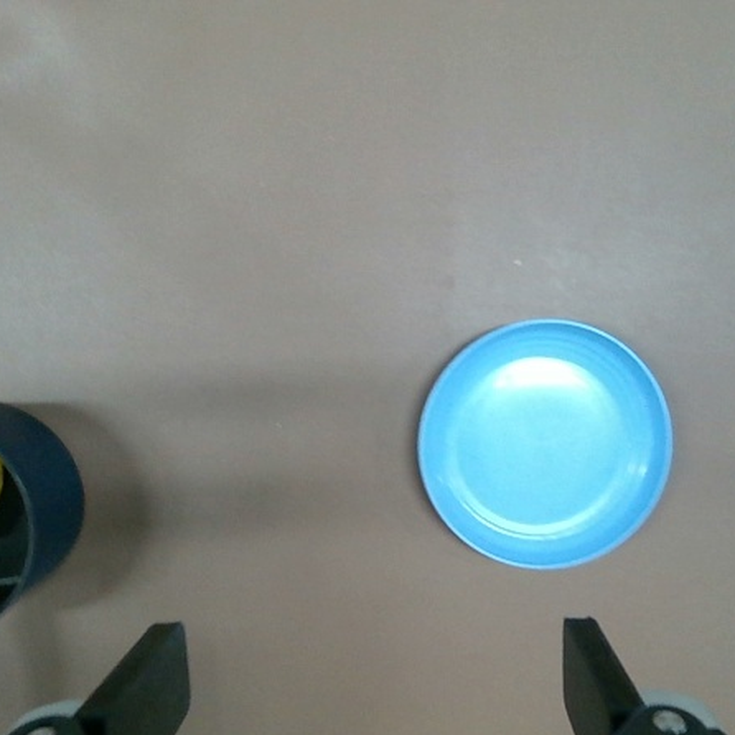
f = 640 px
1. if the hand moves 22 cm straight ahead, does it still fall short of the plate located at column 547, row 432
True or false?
True.
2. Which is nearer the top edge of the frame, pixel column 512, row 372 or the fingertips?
Pixel column 512, row 372.
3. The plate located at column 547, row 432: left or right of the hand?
right
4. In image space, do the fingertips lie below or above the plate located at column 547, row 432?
Below.
